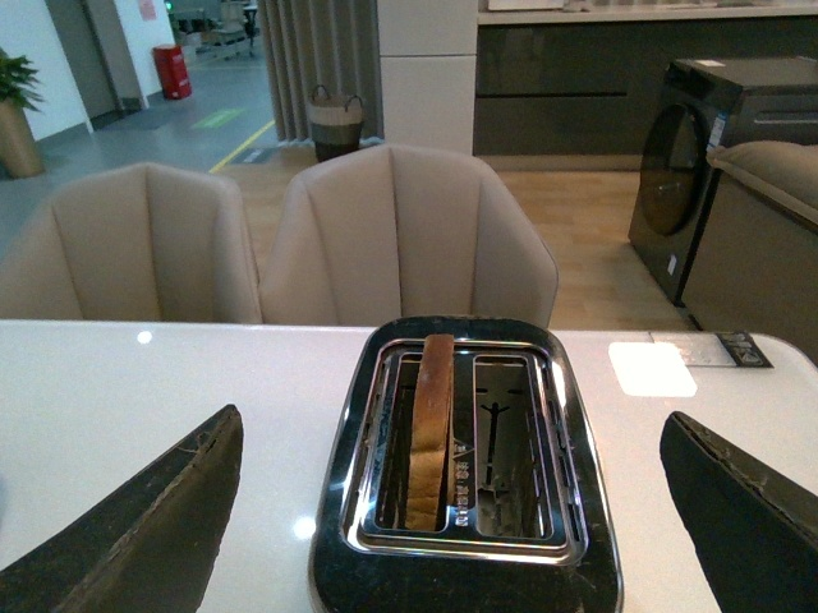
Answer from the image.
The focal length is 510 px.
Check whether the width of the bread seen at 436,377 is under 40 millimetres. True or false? True.
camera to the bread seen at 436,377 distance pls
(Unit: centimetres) Roughly 30.0 centimetres from the viewpoint.
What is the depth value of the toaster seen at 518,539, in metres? Somewhere near 0.250 metres.
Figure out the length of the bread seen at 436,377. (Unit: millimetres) About 120 millimetres, I think.
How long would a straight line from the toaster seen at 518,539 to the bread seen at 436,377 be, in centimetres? My estimate is 9.7 centimetres.
